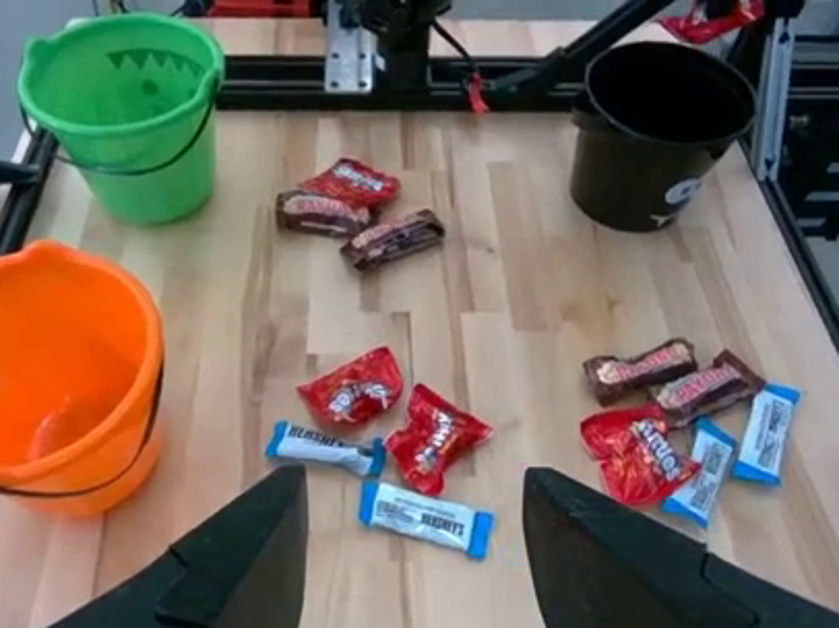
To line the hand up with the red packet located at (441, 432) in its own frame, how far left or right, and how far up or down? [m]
right by 0.051 m, down by 0.153 m
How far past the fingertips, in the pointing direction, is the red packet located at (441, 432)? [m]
approx. 0.359 m
